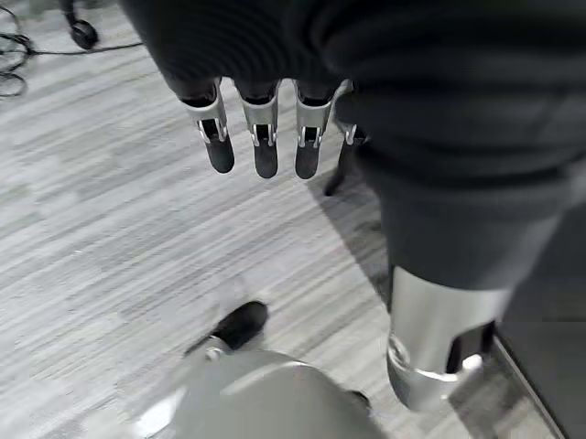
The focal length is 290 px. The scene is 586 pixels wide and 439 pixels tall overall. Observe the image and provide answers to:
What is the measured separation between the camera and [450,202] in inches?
2.24

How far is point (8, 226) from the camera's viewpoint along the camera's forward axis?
1.982ft

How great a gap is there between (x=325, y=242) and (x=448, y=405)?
0.429 meters

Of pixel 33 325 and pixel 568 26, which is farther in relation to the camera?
pixel 33 325

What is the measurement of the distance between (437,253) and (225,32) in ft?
0.224

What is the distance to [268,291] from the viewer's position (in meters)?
0.615

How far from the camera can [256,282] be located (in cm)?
61.7

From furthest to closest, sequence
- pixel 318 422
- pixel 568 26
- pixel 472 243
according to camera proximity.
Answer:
pixel 318 422, pixel 472 243, pixel 568 26

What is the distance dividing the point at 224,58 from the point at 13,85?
0.983 metres

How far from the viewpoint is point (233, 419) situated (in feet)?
0.456

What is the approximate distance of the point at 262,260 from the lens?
24.90 inches

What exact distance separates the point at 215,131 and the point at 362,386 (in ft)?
1.948

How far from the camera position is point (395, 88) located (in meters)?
0.051

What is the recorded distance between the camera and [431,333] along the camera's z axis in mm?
81

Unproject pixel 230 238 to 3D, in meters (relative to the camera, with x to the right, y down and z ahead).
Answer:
(-0.153, 0.005, 0.638)

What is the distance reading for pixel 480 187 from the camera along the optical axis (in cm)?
5.4

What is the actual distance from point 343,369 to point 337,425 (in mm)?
501

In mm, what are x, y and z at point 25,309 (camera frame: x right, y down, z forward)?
(-539, 145, 561)

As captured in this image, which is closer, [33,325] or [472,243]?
[472,243]

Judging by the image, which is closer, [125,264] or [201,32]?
[201,32]

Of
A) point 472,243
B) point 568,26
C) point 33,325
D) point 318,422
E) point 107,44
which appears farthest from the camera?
point 107,44

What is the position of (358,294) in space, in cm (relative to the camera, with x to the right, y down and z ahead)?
(13.3, 13.2, 63.7)

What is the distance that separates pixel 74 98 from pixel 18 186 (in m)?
0.249
